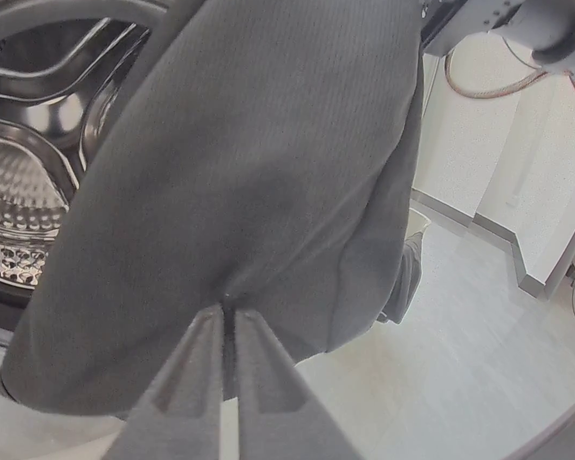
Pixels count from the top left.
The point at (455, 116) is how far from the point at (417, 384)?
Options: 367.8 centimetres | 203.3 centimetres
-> 203.3 centimetres
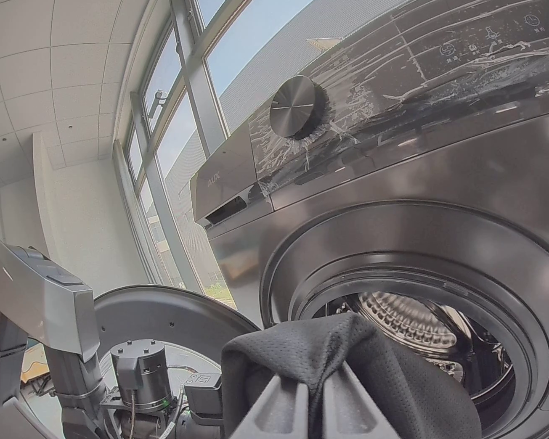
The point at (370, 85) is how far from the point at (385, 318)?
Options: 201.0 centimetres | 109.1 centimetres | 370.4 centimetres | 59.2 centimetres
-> 59.2 centimetres
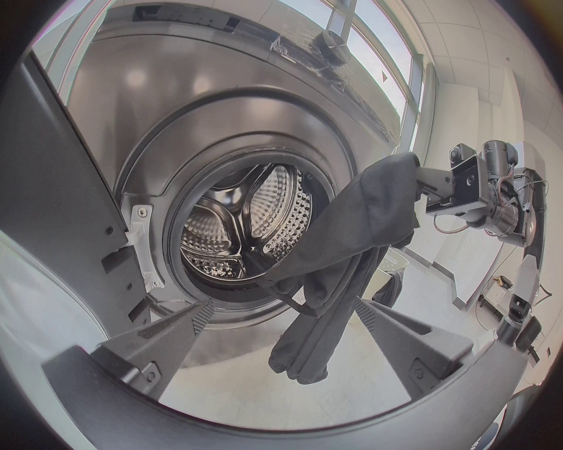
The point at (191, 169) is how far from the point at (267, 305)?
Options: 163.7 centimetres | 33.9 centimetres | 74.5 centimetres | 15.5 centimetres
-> 33.9 centimetres
